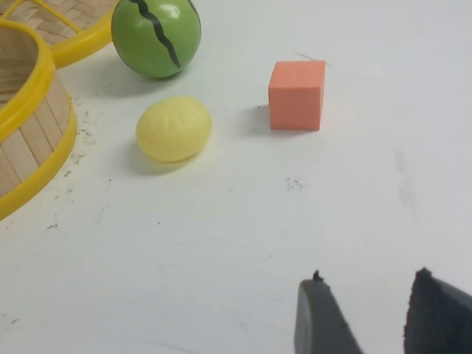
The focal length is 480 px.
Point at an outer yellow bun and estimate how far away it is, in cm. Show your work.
Pixel: (174, 122)
Edge pixels: (137, 141), (210, 117)
Size in pixels = √((210 − 137)² + (141 − 117)²) = 77 px
Real size ≈ 5.1 cm
Depth = focal length × real size / size in pixels = 480 × 5.1 / 77 = 31.8 cm
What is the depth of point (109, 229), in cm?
30.3
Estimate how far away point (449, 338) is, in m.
0.09
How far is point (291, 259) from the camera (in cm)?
25.5
